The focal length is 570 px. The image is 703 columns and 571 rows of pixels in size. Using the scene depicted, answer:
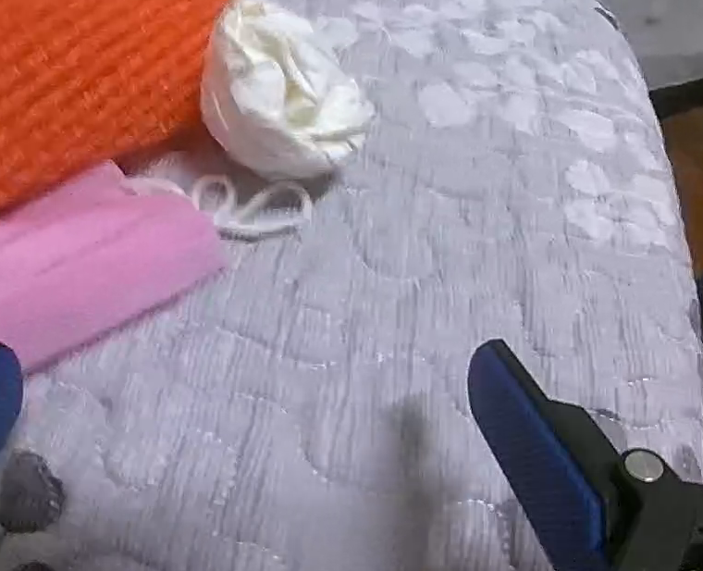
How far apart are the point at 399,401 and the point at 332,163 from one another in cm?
6.9

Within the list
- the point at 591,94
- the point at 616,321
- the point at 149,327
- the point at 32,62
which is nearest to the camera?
the point at 32,62

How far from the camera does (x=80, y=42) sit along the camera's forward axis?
12.6 centimetres

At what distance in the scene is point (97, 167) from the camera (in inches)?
5.61

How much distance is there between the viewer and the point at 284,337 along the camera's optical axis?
149 mm

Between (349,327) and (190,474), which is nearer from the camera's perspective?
(190,474)

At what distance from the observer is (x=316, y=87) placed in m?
0.147

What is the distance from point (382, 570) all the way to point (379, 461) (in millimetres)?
27

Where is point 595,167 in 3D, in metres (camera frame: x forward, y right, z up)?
(0.210, 0.099, 0.043)

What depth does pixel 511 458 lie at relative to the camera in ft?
0.339

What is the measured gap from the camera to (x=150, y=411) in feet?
0.424

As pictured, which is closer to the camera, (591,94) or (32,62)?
(32,62)

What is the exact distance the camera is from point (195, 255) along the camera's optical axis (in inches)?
5.85

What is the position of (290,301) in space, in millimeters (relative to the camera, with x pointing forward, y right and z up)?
(155, -16, -4)

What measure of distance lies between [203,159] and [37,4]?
2.94 inches

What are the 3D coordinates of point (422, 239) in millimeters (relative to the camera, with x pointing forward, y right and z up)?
(177, 22, 14)

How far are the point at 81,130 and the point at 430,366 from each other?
0.113 meters

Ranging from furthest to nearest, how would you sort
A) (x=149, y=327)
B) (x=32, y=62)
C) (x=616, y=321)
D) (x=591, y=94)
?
(x=591, y=94) → (x=616, y=321) → (x=149, y=327) → (x=32, y=62)

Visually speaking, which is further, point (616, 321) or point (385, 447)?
point (616, 321)

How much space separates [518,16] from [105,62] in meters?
0.231

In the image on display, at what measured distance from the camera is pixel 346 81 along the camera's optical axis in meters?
0.159

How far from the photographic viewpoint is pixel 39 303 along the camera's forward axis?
4.69 inches

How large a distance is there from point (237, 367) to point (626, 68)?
25.6 cm
